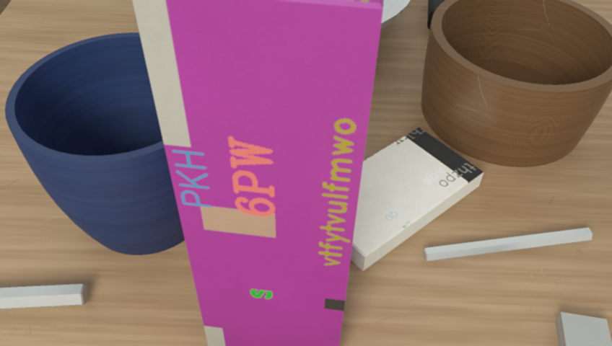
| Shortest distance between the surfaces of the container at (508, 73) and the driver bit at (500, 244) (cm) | 4.3 cm |
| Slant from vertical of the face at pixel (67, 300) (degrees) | 30 degrees |
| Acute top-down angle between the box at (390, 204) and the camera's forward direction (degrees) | 49 degrees |
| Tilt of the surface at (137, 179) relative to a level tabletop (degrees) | 87 degrees |
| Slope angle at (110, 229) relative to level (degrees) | 78 degrees |
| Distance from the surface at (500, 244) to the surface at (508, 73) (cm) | 12.9 cm |
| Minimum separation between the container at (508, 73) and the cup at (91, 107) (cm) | 11.2 cm |
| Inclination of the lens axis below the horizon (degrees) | 46 degrees |
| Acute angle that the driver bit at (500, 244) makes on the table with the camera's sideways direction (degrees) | 9 degrees |
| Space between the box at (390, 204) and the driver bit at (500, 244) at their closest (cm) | 0.9 cm |
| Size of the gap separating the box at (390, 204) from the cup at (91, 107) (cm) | 3.9 cm |
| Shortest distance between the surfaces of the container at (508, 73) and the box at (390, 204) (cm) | 1.1 cm |
